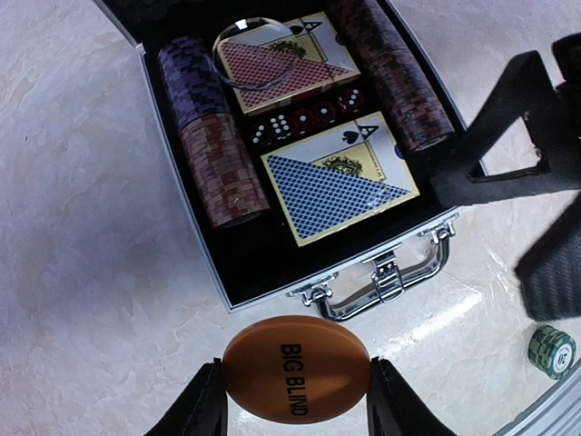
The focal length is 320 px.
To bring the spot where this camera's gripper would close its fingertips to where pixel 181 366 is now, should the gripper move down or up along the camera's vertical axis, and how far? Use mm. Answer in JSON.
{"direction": "down", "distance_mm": 61}

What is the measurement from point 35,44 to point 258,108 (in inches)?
11.50

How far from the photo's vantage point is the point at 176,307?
0.220 m

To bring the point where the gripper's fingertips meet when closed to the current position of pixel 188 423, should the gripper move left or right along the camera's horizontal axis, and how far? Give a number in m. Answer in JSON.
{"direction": "left", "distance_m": 0.025}

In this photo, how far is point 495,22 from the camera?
254 mm

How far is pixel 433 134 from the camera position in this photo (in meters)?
0.192

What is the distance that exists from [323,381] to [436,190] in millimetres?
84

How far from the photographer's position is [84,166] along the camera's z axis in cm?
22.9

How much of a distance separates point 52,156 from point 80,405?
22.5cm

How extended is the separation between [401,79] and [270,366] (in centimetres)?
19.3

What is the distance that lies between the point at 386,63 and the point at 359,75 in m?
0.024

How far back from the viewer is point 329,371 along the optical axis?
0.293 feet

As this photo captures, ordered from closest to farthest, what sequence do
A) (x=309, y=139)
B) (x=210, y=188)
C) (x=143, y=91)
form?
(x=210, y=188)
(x=309, y=139)
(x=143, y=91)

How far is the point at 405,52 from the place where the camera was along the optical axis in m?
0.197

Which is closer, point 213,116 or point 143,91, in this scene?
point 213,116

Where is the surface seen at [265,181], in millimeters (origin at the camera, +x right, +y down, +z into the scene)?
(-17, -24, 208)

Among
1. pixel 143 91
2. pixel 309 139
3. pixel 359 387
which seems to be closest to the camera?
pixel 359 387

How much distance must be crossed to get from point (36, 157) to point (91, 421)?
0.807ft

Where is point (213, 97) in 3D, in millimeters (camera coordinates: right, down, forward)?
(-50, -78, 194)

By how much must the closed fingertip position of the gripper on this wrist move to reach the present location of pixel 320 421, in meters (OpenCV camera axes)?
(0.009, 0.019, 0.001)

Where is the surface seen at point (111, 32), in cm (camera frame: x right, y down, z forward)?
(-17.6, -18.1, 24.2)

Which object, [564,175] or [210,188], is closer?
[564,175]

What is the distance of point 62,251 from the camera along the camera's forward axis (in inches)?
8.73

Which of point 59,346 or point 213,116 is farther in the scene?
point 59,346

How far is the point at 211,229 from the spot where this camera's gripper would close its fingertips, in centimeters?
12.3

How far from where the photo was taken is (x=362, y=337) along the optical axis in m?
0.221

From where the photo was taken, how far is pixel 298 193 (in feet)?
0.669
